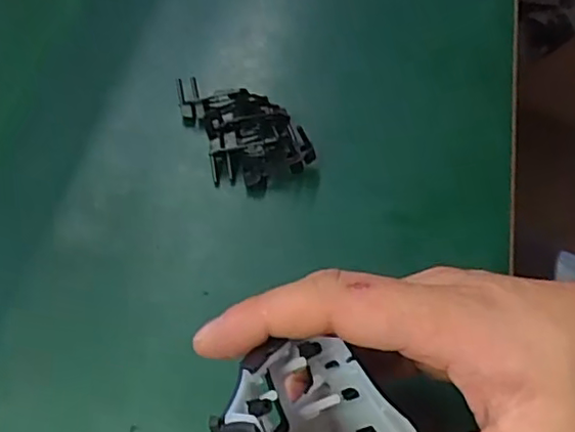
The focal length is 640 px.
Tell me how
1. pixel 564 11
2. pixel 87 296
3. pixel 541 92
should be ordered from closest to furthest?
pixel 87 296
pixel 541 92
pixel 564 11

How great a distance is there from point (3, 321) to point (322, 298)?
0.193 meters

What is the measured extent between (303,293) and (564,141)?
3.391 ft

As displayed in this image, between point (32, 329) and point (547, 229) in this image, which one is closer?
point (32, 329)

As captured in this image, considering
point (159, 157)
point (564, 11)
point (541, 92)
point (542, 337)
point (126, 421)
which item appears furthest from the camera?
point (564, 11)

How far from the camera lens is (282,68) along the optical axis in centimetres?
40.9

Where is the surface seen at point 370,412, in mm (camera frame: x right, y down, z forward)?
(30, 70, 230)

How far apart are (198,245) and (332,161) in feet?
0.291

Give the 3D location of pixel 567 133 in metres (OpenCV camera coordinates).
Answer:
(0.488, -0.144, 1.119)

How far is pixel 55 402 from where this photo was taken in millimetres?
299

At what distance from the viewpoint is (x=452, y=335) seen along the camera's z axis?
0.209 m

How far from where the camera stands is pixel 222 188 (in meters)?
0.362

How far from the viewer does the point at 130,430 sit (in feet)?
0.953

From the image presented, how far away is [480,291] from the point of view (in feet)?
0.723

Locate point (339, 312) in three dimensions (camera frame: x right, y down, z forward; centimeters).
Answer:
(1.7, 3.2, 21.2)

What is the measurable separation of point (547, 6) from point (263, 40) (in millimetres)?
1005

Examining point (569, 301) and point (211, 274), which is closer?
point (569, 301)

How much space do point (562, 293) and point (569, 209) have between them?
992mm

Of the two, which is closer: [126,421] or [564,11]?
[126,421]

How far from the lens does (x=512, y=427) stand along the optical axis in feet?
0.681

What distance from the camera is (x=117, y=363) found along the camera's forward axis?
1.016 ft

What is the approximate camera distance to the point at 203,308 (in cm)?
32.6

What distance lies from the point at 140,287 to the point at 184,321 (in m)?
0.032
